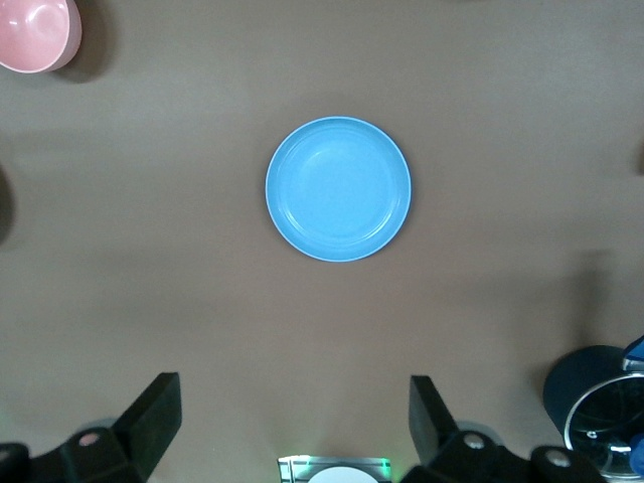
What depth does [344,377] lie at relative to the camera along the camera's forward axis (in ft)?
2.079

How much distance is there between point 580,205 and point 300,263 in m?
0.402

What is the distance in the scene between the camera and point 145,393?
13.0cm

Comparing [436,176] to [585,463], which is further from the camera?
[436,176]

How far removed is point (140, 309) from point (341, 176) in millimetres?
394

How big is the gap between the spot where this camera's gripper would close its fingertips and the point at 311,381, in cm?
50.6

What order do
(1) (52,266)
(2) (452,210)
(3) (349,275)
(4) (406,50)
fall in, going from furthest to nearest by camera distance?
(1) (52,266), (3) (349,275), (2) (452,210), (4) (406,50)

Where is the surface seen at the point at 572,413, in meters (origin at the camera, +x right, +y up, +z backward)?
(0.338, -0.232, -0.526)

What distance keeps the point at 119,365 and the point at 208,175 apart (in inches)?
14.76

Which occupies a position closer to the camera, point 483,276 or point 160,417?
point 160,417

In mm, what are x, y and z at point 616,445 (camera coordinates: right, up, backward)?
(407, -282, -539)

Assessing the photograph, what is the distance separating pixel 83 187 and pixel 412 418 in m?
0.621

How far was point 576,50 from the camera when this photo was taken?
19.11 inches

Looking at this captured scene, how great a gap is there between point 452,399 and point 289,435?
283mm

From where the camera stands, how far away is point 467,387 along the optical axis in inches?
24.38

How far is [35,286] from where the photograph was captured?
0.643 meters

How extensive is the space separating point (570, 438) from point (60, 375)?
825mm

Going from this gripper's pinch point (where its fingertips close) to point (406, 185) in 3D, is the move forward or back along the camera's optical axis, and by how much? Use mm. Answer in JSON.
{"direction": "forward", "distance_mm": 369}

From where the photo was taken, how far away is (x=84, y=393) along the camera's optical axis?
2.260 ft

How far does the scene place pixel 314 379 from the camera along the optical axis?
25.18 inches

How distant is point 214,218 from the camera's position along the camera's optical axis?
1.919 feet

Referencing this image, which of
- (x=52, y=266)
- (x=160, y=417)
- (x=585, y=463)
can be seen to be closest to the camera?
(x=585, y=463)

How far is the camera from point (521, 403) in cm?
61.8

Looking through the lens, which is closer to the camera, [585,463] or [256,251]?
[585,463]

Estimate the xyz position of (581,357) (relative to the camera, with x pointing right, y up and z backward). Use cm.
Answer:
(37.9, -16.9, -57.0)

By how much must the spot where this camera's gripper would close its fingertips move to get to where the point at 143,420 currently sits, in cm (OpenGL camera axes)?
(-4.5, 0.5, 4.5)

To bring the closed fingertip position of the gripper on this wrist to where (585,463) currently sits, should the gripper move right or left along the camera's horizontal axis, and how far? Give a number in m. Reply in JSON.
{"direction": "right", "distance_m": 0.075}
